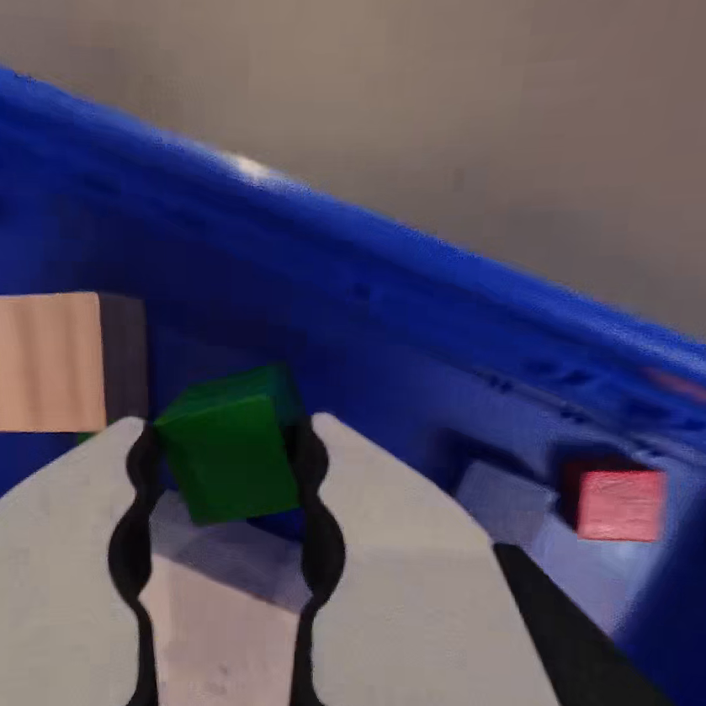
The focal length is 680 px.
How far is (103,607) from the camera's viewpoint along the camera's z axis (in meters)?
0.074

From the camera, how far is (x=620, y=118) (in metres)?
0.221

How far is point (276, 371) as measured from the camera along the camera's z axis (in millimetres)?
148

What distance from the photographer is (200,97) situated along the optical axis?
0.224 meters

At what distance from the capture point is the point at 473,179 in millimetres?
223

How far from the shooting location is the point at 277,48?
224 millimetres

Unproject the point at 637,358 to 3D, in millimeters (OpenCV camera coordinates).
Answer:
(46, 3, 127)

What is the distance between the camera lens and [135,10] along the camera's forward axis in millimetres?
225

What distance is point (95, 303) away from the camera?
0.183m

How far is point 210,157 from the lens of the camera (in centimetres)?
12.0
